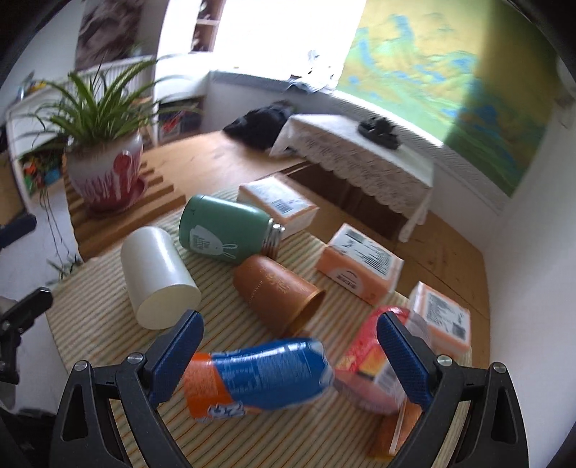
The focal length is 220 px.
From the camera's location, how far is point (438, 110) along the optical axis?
969mm

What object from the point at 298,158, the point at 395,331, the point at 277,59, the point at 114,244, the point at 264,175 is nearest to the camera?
the point at 395,331

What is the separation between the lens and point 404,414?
15.3cm

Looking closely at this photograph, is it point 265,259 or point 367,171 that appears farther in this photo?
point 367,171

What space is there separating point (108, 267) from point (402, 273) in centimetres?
95.0

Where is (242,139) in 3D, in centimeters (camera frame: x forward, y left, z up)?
(136.7, 32.0, 75.2)

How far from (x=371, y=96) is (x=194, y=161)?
1.230m

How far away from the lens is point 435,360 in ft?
0.203

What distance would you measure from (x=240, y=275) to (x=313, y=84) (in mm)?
1728

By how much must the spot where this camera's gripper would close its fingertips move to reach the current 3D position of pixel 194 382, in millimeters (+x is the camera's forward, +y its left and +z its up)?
(5, 72, -63)

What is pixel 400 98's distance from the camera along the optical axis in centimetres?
108.3

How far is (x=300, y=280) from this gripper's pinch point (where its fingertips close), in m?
0.096

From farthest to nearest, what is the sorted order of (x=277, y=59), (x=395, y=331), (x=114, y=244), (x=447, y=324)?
(x=277, y=59) > (x=114, y=244) > (x=447, y=324) > (x=395, y=331)

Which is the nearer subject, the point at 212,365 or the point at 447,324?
the point at 212,365

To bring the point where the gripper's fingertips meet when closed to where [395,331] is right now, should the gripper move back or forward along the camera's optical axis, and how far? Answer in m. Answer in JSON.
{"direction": "back", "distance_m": 0.042}

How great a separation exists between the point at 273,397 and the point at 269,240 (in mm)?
173

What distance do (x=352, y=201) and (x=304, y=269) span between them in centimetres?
110.3

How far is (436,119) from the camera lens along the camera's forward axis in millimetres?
1010

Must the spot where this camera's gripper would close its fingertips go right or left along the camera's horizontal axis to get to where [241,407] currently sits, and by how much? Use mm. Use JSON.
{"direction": "left", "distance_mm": 38}

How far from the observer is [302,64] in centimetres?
146.0

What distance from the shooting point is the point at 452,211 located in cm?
124.9

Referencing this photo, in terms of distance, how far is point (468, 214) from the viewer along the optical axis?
1.173 meters

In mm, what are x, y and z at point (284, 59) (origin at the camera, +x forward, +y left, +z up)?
(1525, 41, 1776)

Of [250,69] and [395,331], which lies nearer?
[395,331]

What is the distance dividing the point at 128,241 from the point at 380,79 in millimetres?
1643

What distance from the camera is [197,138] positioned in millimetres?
1277

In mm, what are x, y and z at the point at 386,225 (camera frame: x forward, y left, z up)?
(1114, -523, 129)
